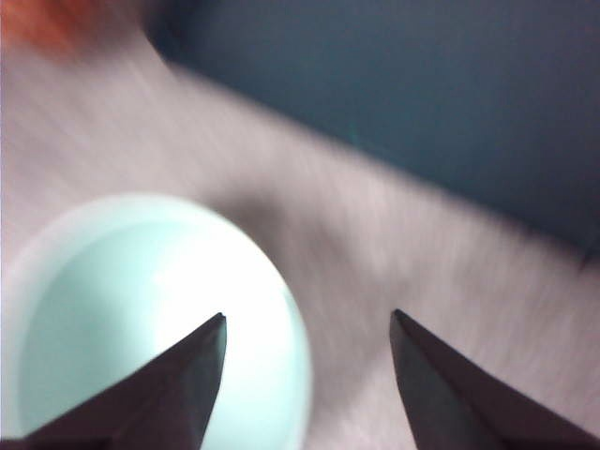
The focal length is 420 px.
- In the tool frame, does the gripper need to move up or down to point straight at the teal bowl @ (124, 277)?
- Down.
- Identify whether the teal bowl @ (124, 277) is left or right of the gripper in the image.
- Left.
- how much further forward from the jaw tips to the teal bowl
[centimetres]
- 6.8 centimeters.
